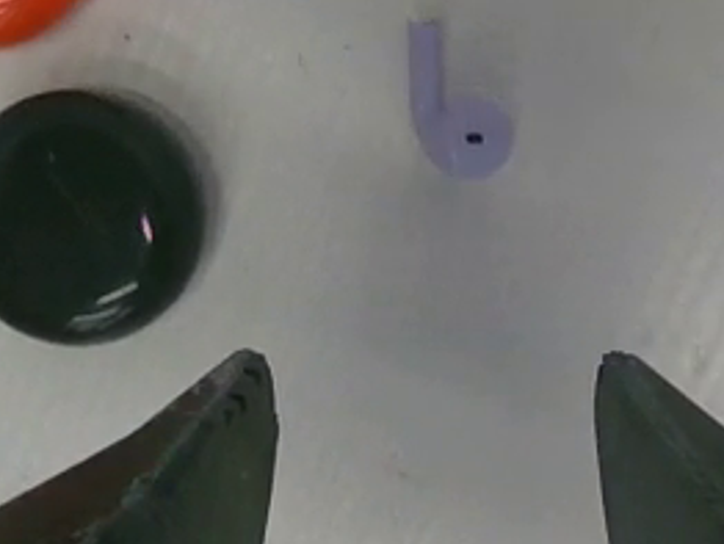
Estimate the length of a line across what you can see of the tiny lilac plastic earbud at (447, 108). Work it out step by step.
Actual span ~ 2.7 cm
Edge pixels: (409, 57), (493, 170)
Span in the image = sqrt((493 - 409)**2 + (170 - 57)**2) = 141 px
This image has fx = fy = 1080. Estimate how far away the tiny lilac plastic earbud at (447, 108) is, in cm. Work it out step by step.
Depth = focal length * actual span / span in the image = 1080 * 2.7 / 141 = 20.7 cm
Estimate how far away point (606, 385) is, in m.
0.142
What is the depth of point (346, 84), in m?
0.213
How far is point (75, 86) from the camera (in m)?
0.216
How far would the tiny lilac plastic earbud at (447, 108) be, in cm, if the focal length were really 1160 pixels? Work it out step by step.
Depth = focal length * actual span / span in the image = 1160 * 2.7 / 141 = 22.2 cm
